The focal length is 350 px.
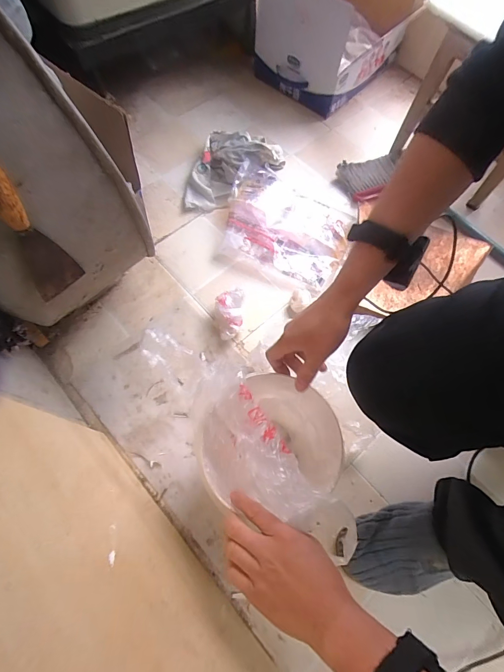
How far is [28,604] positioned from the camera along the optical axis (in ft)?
0.589

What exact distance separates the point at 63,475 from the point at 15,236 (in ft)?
0.790

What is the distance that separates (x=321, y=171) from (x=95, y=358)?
2.314 ft

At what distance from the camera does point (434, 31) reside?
102.3cm

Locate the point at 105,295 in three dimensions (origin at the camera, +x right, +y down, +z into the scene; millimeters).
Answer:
(-301, -84, 715)

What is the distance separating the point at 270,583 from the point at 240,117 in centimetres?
100.6

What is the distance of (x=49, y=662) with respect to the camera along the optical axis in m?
0.165

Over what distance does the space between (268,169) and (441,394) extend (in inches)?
26.35

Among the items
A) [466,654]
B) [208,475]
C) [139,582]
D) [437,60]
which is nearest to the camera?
[139,582]

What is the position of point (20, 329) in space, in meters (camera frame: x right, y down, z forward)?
(-0.309, -0.008, 0.464)

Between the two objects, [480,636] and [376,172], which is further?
[376,172]

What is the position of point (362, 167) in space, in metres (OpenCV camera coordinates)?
(0.272, -0.415, 0.856)

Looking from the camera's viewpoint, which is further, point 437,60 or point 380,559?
point 437,60

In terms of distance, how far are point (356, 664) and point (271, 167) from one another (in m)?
0.878

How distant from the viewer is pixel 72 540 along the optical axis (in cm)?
26.3

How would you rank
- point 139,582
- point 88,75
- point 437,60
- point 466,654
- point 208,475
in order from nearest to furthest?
point 139,582 → point 208,475 → point 466,654 → point 437,60 → point 88,75

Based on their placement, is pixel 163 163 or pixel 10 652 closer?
pixel 10 652

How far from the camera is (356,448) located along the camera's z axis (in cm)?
60.2

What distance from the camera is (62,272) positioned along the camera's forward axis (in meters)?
0.418

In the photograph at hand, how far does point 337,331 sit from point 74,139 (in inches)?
13.44

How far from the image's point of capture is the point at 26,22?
43.3cm

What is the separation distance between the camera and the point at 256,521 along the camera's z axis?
0.376 meters

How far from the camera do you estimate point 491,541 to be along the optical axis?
1.117ft
